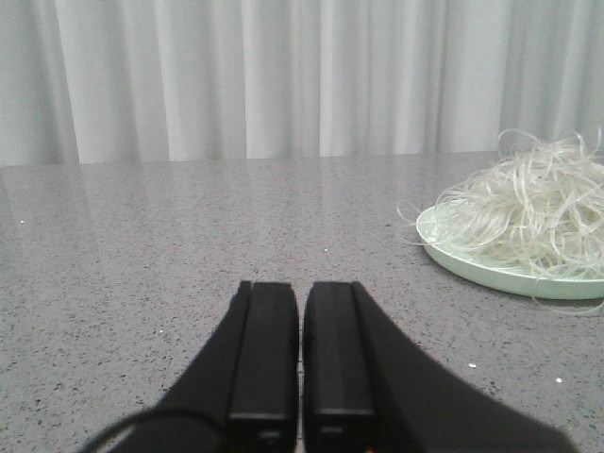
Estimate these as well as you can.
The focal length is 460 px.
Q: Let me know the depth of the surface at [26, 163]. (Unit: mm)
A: 809
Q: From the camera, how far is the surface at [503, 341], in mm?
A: 285
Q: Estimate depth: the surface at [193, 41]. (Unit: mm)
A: 747
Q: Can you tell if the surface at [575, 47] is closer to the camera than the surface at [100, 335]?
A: no
